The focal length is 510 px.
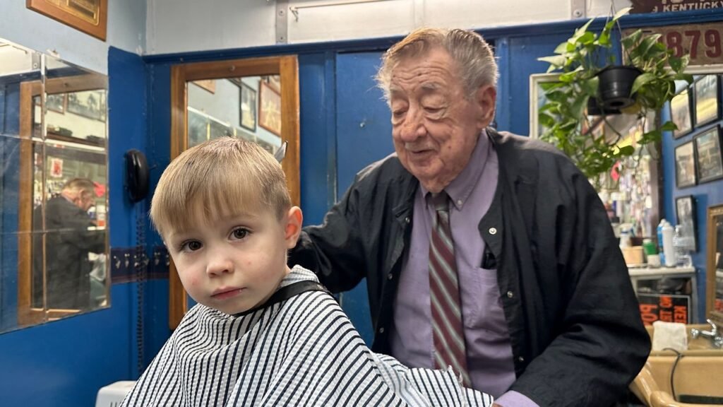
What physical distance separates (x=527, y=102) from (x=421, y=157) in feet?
5.50

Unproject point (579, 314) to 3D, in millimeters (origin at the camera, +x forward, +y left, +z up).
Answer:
(1188, -504, -257)

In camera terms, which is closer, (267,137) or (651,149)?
(651,149)

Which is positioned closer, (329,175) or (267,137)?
(329,175)

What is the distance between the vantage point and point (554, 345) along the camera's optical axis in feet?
3.86

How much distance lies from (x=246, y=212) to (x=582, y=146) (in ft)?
5.93

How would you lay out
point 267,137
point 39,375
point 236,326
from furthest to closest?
point 267,137, point 39,375, point 236,326

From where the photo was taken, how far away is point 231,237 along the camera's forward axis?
954 millimetres

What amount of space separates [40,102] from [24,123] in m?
0.15

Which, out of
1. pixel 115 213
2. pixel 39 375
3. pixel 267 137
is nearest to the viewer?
pixel 39 375

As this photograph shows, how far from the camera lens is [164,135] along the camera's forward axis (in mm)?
3283

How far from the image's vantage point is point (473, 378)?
1322 mm

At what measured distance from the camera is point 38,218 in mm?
2406

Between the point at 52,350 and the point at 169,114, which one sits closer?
the point at 52,350

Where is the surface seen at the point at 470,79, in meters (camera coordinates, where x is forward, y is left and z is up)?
(1.36, -0.29, 0.33)

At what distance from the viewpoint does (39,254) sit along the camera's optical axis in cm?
242

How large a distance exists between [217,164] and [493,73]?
0.82 m

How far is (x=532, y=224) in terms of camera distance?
127 centimetres

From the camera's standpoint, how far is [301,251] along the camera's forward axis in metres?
1.45

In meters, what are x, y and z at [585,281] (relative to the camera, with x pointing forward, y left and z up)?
(1.18, -0.51, -0.18)

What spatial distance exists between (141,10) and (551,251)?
3.02m

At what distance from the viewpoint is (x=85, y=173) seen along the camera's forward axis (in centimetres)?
274

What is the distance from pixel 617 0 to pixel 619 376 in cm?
227
